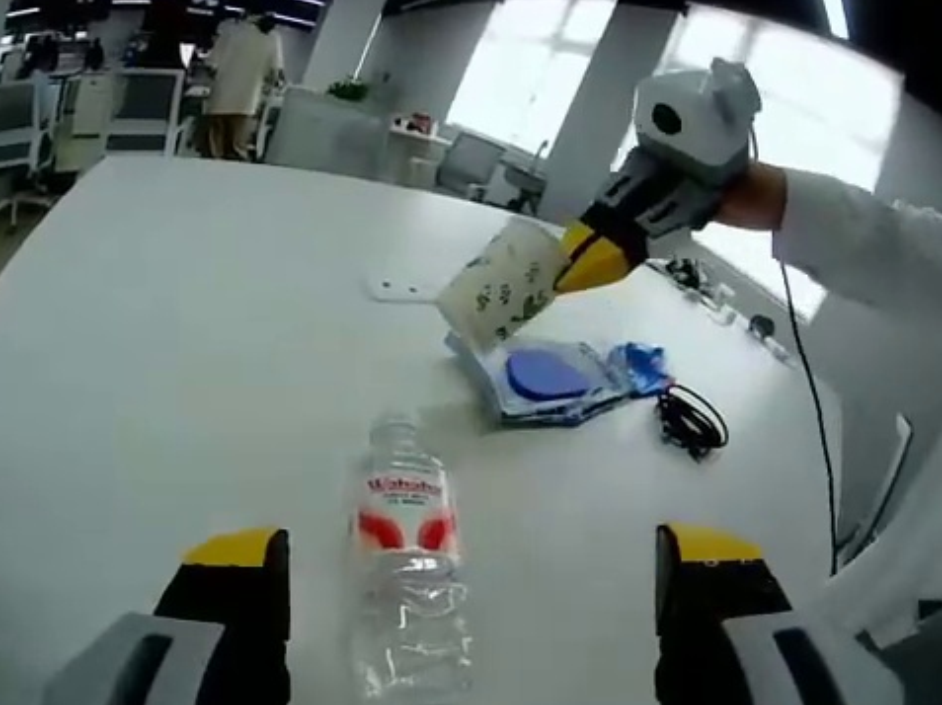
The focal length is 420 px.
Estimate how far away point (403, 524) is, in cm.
17.1
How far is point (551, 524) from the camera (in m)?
0.28
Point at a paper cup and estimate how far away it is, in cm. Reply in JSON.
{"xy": [502, 289], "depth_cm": 26.0}
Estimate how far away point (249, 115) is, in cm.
195.5
